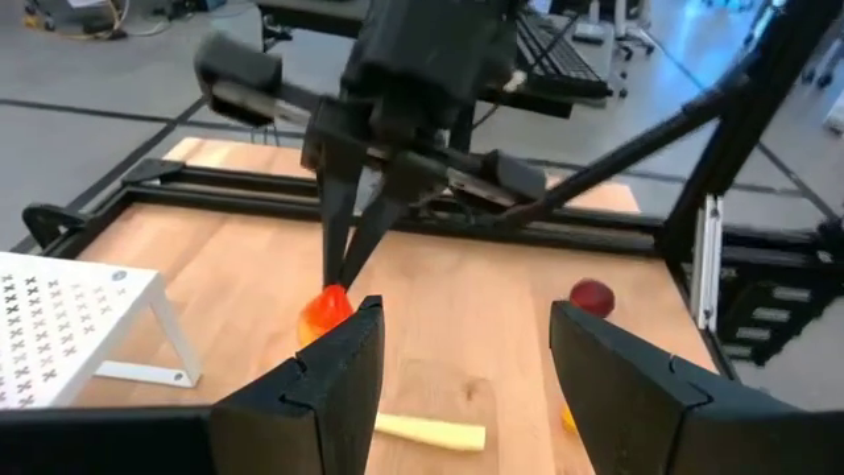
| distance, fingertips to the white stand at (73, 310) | 29.1 cm |
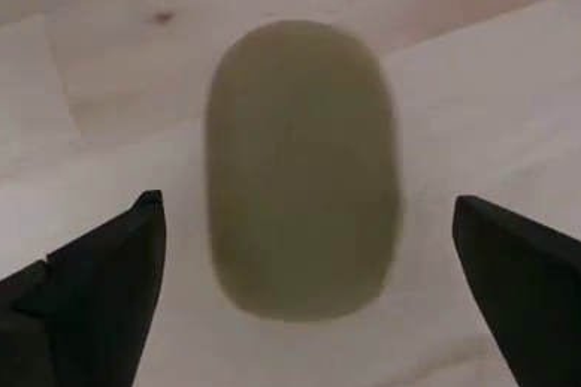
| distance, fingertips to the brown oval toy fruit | 3.7 cm |
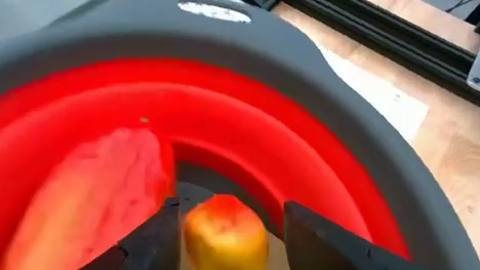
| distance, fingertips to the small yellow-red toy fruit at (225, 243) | 1.3 cm |
